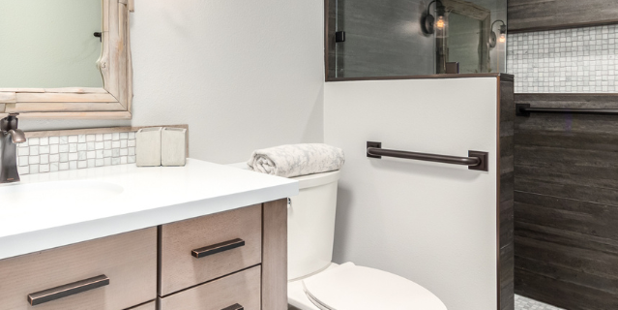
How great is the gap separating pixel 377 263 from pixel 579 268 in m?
1.17

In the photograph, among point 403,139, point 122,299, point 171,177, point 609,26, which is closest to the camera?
point 122,299

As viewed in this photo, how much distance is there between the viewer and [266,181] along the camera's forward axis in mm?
1201

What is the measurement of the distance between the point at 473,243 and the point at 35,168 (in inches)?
59.8

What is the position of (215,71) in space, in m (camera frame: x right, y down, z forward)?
(-0.37, -0.33, 1.73)

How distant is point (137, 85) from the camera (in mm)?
1486

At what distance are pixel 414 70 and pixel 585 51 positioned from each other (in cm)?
108

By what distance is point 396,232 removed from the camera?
198 cm

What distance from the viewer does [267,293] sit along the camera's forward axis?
1209 mm

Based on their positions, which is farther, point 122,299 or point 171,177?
point 171,177

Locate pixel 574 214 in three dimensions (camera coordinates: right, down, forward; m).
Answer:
(1.37, 0.30, 2.46)

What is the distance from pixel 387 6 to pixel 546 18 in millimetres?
994

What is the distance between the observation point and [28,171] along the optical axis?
124 centimetres

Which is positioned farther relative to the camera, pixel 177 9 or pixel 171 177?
pixel 177 9

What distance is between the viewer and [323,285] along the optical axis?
1620mm

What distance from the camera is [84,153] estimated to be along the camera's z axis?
136 cm

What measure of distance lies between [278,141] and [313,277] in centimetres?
63

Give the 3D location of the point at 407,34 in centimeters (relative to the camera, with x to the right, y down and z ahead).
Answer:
(42, -52, 195)

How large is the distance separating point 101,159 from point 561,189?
7.46 ft

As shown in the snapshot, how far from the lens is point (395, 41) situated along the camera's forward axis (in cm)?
199

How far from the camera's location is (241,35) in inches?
71.3

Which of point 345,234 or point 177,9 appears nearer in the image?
point 177,9

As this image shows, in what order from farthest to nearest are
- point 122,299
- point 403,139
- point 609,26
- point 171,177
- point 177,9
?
point 609,26 → point 403,139 → point 177,9 → point 171,177 → point 122,299
